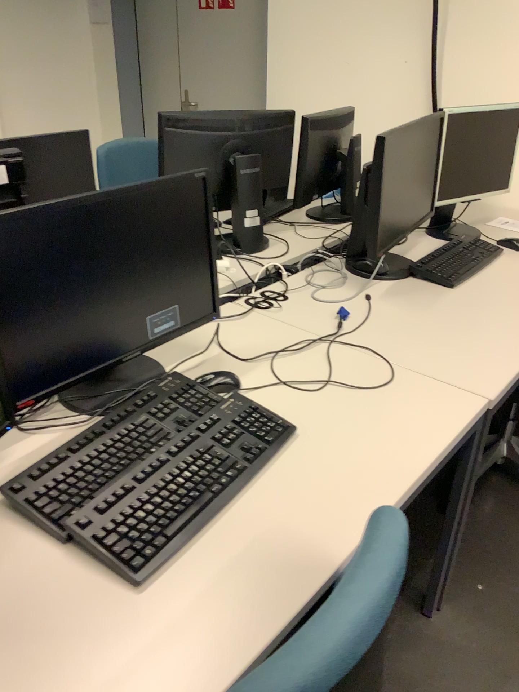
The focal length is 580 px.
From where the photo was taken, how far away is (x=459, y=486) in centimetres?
145

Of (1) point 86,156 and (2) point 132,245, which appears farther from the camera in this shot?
(1) point 86,156

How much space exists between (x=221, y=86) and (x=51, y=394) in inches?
121

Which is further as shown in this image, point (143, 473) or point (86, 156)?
point (86, 156)

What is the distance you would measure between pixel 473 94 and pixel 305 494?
2.27m

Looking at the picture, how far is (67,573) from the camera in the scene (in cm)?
87

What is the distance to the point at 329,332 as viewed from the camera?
158cm

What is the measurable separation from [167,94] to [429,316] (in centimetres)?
312

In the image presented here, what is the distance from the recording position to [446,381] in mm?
1362

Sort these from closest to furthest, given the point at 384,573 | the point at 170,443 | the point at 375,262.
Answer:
the point at 384,573 < the point at 170,443 < the point at 375,262

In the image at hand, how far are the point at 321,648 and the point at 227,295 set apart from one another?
1.37 meters

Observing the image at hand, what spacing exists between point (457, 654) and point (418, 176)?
1.49 metres

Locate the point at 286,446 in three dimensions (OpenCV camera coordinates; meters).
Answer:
(0.06, 0.21, 1.14)

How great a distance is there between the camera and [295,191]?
7.67ft

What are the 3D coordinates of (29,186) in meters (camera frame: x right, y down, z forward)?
(-0.54, -0.36, 1.38)

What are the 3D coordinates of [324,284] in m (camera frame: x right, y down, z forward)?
(0.22, -0.18, 1.91)

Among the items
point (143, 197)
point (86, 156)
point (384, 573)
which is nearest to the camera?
point (384, 573)

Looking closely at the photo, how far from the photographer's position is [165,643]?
30.3 inches

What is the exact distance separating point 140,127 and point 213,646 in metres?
4.22

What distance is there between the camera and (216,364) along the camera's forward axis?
4.65 ft

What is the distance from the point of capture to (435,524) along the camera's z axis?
1.93 meters

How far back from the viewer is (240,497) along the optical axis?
102 cm

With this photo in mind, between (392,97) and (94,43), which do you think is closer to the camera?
(392,97)
